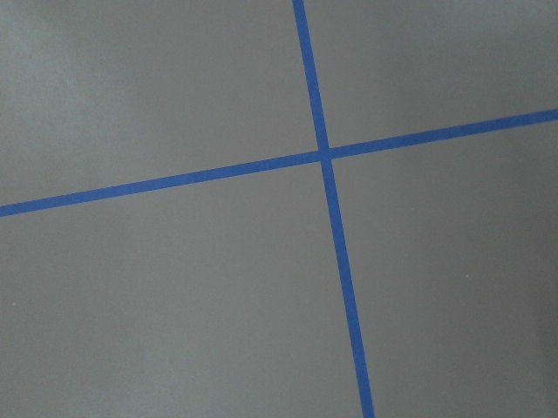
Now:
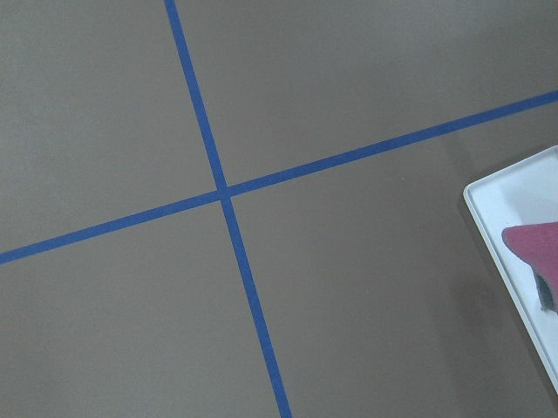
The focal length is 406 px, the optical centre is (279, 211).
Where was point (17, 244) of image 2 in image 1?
[108, 182]
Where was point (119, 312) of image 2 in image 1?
[205, 263]
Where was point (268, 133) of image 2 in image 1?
[379, 96]
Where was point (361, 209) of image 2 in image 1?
[470, 188]
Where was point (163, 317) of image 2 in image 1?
[249, 274]
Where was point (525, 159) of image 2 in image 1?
out of view
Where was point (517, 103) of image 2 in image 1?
out of view
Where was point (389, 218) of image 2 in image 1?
[499, 201]
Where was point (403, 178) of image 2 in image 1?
[520, 159]
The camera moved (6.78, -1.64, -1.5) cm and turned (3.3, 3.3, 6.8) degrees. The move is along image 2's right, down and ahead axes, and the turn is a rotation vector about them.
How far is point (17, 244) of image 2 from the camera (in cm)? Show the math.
In image 1: (108, 182)
Lens distortion: small
With the camera's turn undone = (108, 182) rotated by (-3.3, -3.3, -6.8) degrees = (79, 227)
Shift in x = 79 − 17 = 62 px
Pixels from centre = 79 − 279 = -200 px
Depth = (focal length × move right − pixels from centre × move ahead) / shift = (406 × 6.78 − (-200) × (-1.5)) / 62 = (2752.68 − 300) / 62 = 2452.68 / 62 = 39.6 cm
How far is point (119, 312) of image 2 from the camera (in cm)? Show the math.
In image 1: (205, 263)
Lens distortion: small
With the camera's turn undone = (205, 263) rotated by (-3.3, -3.3, -6.8) degrees = (188, 298)
Shift in x = 188 − 119 = 69 px
Pixels from centre = 188 − 279 = -91 px
Depth = (focal length × move right − pixels from centre × move ahead) / shift = (406 × 6.78 − (-91) × (-1.5)) / 69 = (2752.68 − 136.5) / 69 = 2616.18 / 69 = 37.9 cm
